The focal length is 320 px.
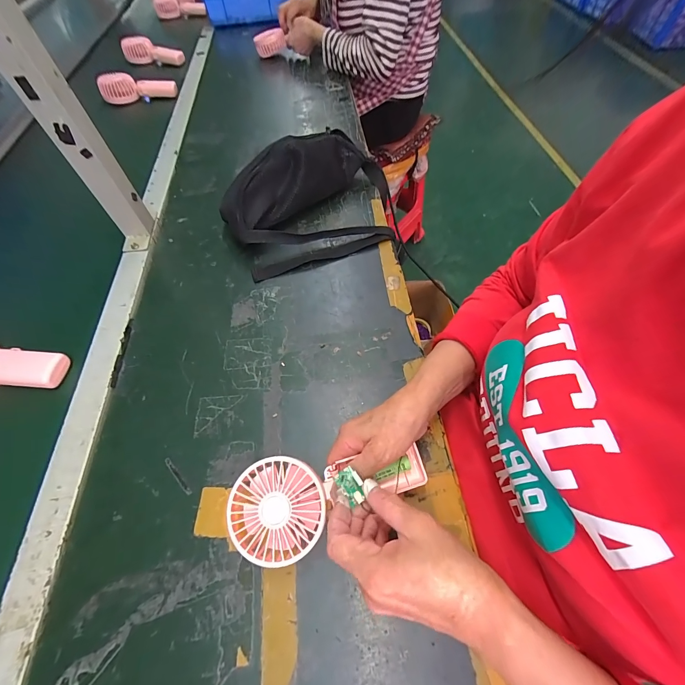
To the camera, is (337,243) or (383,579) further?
(337,243)

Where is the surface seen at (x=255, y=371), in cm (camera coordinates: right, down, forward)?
(-11.2, 3.8, 41.0)

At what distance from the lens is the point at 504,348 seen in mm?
276

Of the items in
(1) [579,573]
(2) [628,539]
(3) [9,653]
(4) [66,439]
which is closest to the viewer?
(2) [628,539]

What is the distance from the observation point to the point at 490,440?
29.7 cm

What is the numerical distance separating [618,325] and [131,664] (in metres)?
0.46

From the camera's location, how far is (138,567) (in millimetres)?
305

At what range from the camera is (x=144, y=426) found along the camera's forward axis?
0.38 m

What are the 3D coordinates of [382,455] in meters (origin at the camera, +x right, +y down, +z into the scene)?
(0.036, 0.102, 0.287)

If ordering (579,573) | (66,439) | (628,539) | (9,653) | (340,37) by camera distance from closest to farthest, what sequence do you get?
(628,539)
(579,573)
(9,653)
(66,439)
(340,37)

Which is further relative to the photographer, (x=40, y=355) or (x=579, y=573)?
(x=40, y=355)

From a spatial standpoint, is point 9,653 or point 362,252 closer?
point 9,653

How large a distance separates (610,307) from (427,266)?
126.5 centimetres

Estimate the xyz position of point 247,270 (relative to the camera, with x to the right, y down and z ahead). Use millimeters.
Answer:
(-149, -112, 500)

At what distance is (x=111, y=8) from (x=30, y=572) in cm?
220.3

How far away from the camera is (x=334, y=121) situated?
2.432ft

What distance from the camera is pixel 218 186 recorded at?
0.62 m

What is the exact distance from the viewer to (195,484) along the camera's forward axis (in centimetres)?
34.3

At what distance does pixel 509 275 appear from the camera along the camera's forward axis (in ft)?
1.19

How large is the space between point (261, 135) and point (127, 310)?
50.9 cm

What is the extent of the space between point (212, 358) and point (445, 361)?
0.29 m

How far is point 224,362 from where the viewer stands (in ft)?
1.38

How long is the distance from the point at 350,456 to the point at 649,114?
32.5 cm
